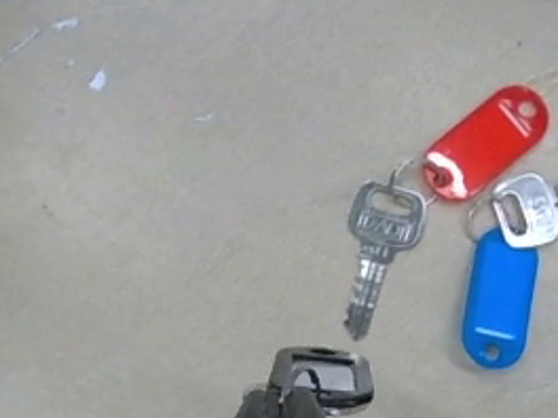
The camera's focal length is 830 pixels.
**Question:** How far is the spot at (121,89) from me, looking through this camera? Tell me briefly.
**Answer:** The z-distance from the camera to the spot at (121,89) is 11.2 in.

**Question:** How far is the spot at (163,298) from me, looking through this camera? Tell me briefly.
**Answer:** The z-distance from the camera to the spot at (163,298) is 10.9 in.

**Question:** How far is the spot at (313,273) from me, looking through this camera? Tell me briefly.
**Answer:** The z-distance from the camera to the spot at (313,273) is 11.0 in.

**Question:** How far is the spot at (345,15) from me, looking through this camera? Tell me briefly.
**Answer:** The z-distance from the camera to the spot at (345,15) is 11.4 in.

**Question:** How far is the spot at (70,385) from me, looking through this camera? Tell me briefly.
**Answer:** The z-distance from the camera to the spot at (70,385) is 10.8 in.

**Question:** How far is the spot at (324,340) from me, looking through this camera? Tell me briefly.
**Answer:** The z-distance from the camera to the spot at (324,340) is 10.9 in.

